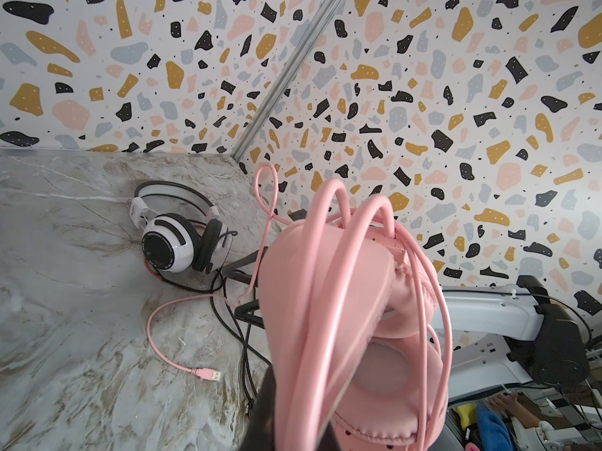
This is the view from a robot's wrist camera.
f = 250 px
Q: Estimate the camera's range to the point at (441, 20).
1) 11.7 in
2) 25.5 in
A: 2
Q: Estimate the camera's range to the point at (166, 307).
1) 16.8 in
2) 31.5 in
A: 1
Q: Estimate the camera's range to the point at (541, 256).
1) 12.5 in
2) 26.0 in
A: 2
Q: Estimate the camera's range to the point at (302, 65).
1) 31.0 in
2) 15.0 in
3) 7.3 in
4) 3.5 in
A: 1
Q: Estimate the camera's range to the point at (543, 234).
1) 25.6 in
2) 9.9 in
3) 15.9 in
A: 1
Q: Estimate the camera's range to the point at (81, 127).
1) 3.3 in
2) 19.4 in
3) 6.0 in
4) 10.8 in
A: 2
